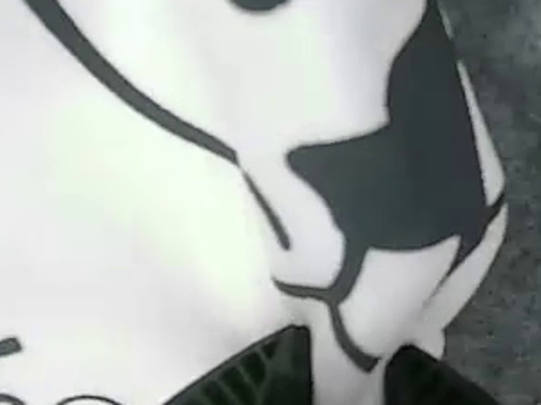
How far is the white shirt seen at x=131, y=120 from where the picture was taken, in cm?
About 13.0 cm.
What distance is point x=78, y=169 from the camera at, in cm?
About 13.2 cm.
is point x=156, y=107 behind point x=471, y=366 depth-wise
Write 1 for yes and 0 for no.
0
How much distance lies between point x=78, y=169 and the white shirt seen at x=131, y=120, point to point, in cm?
About 1.1 cm.
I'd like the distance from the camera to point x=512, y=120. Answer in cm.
About 15.0 cm.
